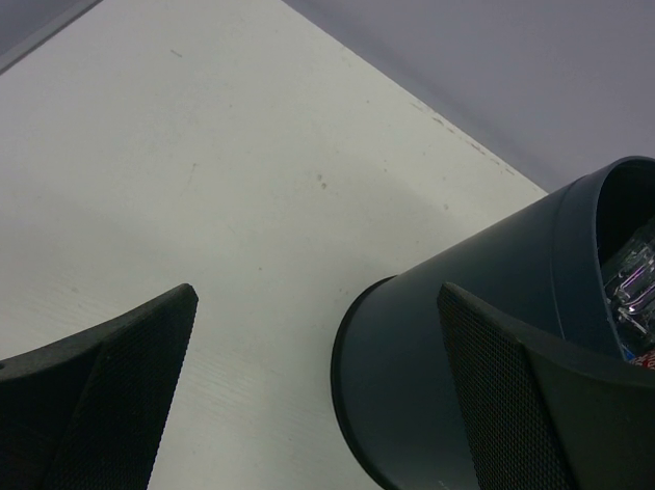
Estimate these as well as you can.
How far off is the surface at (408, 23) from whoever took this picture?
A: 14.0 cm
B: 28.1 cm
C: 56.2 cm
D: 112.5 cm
C
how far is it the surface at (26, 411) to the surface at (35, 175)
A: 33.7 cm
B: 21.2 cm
A
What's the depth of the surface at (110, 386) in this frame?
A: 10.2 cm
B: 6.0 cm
A
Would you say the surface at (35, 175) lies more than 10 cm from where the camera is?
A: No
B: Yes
B
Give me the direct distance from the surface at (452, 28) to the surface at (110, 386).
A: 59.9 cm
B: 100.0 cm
A
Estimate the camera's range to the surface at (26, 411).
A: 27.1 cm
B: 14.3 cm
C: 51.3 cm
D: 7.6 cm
D
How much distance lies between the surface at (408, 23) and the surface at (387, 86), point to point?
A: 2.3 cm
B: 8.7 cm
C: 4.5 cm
B
